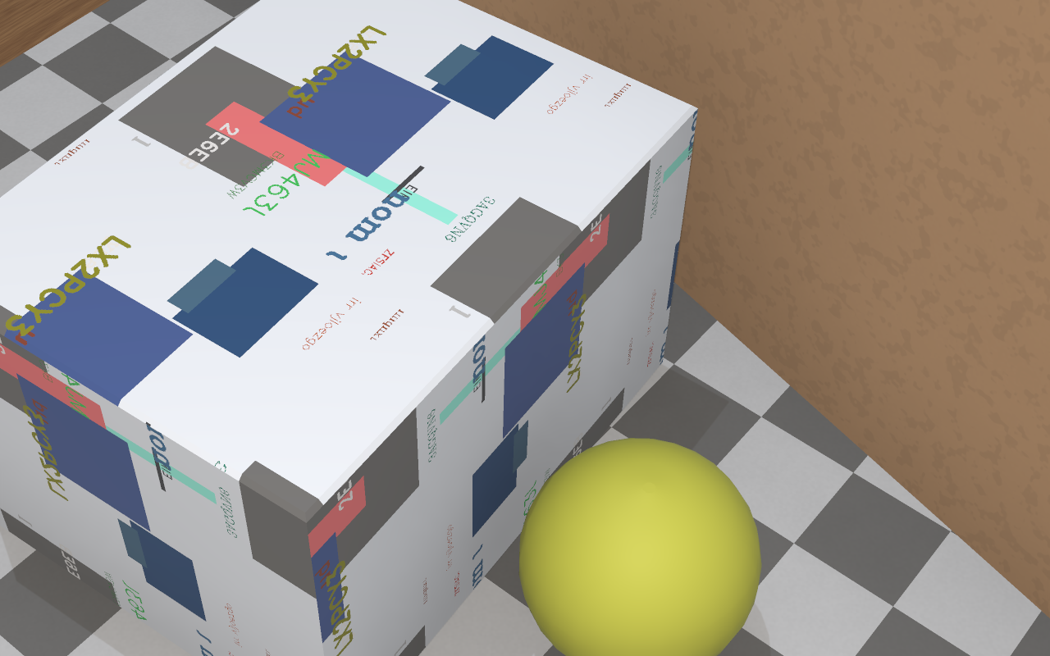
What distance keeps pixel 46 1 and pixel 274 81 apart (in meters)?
1.643

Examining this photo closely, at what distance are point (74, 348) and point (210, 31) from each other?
0.562ft

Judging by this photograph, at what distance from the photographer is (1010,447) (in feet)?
0.891

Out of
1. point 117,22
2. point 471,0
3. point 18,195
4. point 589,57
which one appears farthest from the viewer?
point 117,22

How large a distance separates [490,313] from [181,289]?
4.6 centimetres

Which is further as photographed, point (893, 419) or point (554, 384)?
point (893, 419)

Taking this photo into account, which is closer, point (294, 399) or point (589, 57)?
point (294, 399)

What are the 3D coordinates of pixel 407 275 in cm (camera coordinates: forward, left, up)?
(24.3, 1.8, 0.8)

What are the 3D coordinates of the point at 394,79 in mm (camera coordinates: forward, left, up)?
(272, 22, 42)

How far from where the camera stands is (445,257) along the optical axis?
0.245m

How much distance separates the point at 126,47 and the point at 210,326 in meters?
0.167

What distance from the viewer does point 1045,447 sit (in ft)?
0.867

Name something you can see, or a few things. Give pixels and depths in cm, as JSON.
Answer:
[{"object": "ball", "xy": [639, 553], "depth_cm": 24.7}]

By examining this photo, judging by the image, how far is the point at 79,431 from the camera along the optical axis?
0.240 meters

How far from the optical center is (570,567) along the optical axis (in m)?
0.251

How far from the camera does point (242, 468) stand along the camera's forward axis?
8.59 inches

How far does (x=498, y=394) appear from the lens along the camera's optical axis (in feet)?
0.826

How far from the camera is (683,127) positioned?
269 mm
